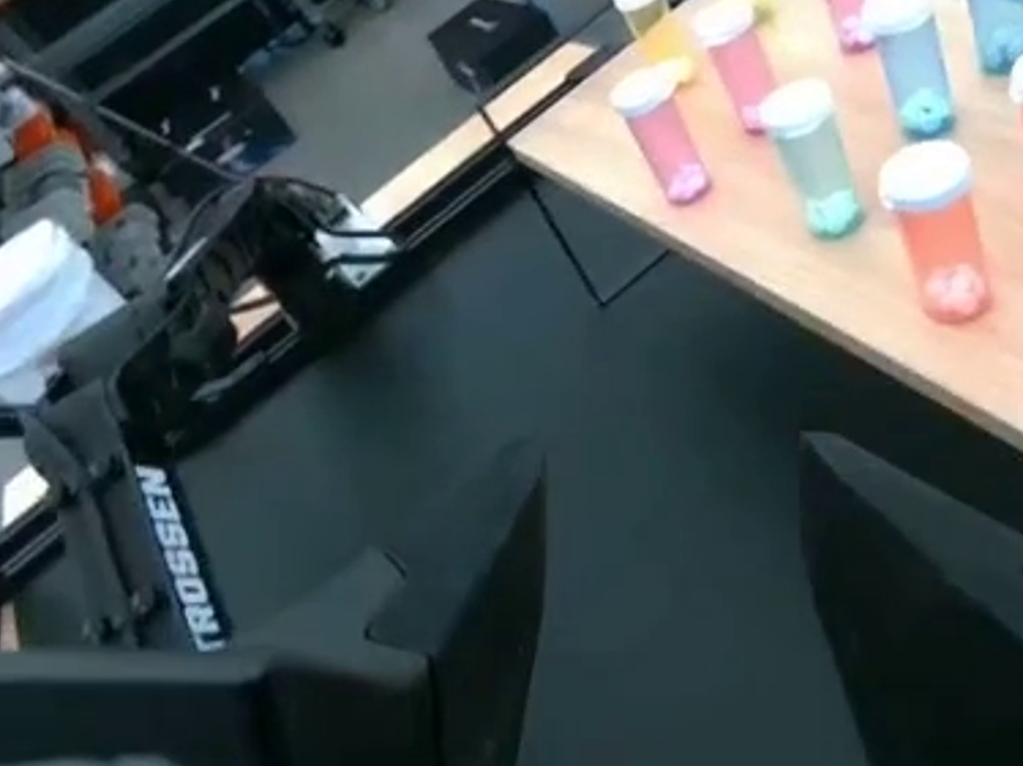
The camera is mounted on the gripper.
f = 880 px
1. Give me the width of the pink medicine bottle at x=923, y=175, please. A rough figure will do.
23 mm
2. Please tell me the depth of the pink medicine bottle at x=923, y=175 as seen from the camera. A rough figure will do.
268 mm
